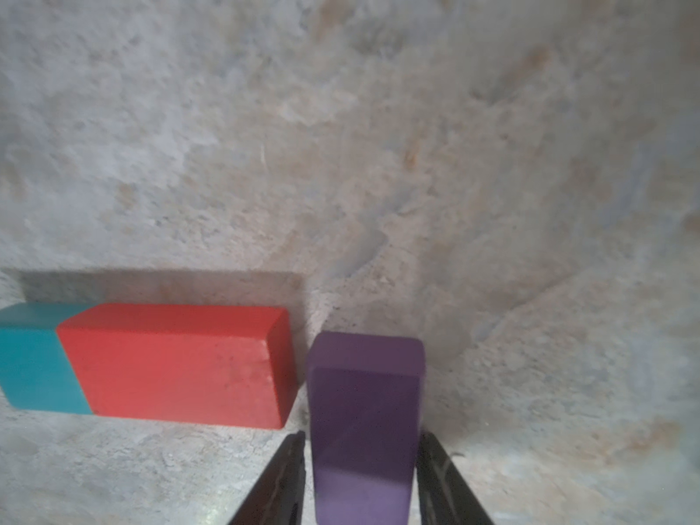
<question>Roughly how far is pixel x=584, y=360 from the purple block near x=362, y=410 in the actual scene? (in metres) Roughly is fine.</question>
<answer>0.06 m.</answer>
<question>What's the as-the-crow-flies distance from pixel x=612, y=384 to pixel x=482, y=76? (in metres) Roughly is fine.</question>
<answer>0.08 m.</answer>
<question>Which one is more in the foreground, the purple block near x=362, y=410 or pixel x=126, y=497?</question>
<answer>The purple block near x=362, y=410.</answer>
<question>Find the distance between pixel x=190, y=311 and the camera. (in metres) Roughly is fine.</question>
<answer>0.09 m.</answer>
